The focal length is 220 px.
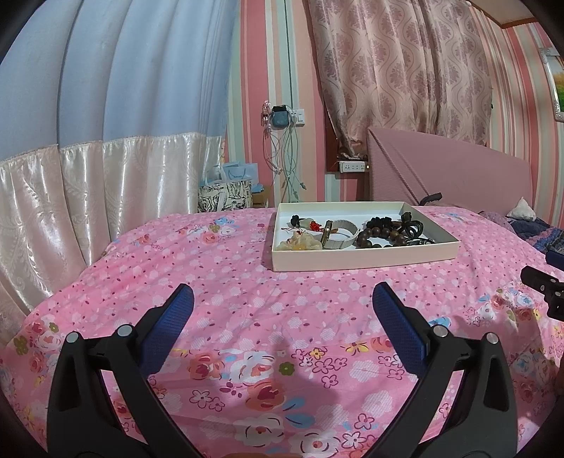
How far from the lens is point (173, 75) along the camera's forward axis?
488 mm

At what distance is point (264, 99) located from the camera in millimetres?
1027

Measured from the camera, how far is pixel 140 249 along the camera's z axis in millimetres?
352

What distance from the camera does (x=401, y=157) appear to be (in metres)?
1.02

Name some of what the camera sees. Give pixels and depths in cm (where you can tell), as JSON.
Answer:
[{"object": "pink floral bedspread", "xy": [246, 292], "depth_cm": 26.3}, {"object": "small red-tasselled charm", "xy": [313, 225], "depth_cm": 42.4}, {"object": "shallow white tray", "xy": [363, 259], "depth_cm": 29.7}, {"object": "yellowish ornament", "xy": [300, 242], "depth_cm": 33.5}, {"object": "pink headboard", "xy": [458, 176], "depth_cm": 101.5}, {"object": "brown bead bracelet", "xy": [379, 235]}]

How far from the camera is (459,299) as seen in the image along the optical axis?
0.663ft

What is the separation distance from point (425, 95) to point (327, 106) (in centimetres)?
63.8

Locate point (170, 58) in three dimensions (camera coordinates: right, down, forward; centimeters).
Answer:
(-33.7, -50.5, 44.8)

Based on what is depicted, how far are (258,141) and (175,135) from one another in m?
0.61

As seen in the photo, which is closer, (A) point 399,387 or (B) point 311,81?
(A) point 399,387

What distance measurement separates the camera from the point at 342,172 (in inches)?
44.23

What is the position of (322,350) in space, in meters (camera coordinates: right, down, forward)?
(0.038, 0.115, 0.174)

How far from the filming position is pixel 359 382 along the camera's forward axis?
0.445ft

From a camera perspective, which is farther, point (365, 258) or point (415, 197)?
point (415, 197)

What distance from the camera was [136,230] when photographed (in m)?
0.45

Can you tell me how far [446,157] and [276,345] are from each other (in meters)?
1.41

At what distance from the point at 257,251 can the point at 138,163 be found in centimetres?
39.4

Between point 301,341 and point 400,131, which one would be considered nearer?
point 301,341
